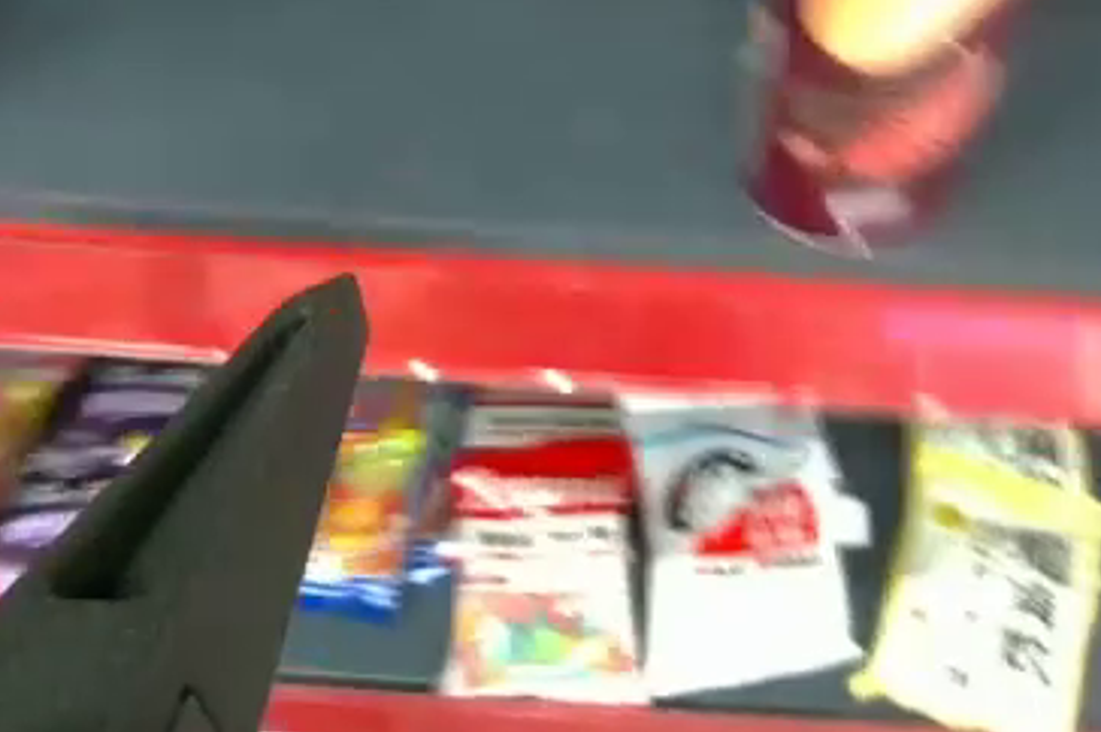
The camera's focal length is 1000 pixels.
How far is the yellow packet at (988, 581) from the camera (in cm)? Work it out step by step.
True size ≈ 13.8 cm
Edges: (892, 557), (1100, 610)
Apparent size = √((1100 − 892)² + (610 − 557)²) = 215 px
Depth = focal length × true size ÷ apparent size = 1000 × 13.8 ÷ 215 = 64.2 cm
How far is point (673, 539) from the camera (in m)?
0.655
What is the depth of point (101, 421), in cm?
72.2
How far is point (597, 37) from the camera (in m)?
0.366
